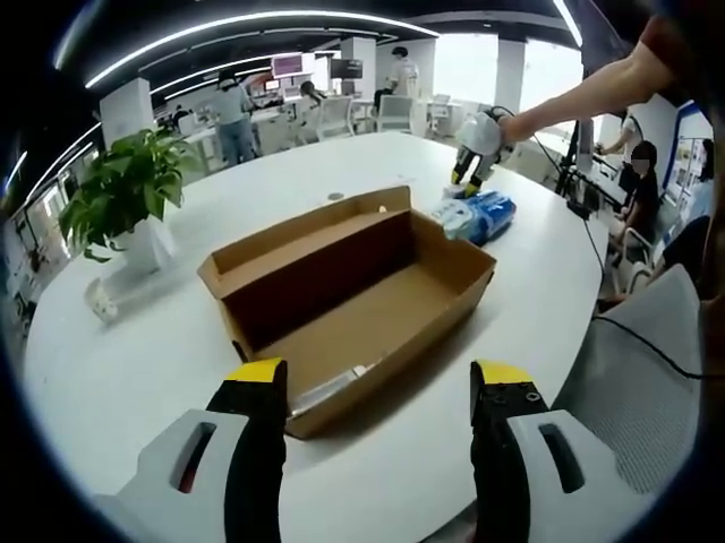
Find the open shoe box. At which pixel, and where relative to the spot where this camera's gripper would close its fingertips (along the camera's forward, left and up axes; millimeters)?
(351, 300), offset (209, 27, -1)

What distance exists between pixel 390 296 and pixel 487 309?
5.76 inches

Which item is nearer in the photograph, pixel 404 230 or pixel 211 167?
pixel 404 230

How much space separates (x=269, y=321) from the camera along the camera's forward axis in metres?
0.28

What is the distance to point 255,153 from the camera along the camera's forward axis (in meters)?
2.59

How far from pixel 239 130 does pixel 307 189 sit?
232.0 centimetres

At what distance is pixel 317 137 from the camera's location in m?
2.37

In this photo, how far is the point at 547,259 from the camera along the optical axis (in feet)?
1.32

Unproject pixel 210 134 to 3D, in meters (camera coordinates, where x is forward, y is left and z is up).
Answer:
(2.175, 2.039, 1.619)

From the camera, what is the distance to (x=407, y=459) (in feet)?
0.59

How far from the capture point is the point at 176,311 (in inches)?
11.99

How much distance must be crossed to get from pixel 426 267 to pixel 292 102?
3122mm

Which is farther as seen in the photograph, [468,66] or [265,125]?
[468,66]

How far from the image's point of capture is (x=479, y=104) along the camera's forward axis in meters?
3.77

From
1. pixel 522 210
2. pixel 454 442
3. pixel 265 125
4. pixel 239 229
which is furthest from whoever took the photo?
pixel 265 125

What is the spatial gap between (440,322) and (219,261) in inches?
13.45

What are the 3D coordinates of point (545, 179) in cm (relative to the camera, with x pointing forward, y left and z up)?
(196.9, -183.7, 89.6)

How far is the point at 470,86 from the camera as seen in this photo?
149.06 inches
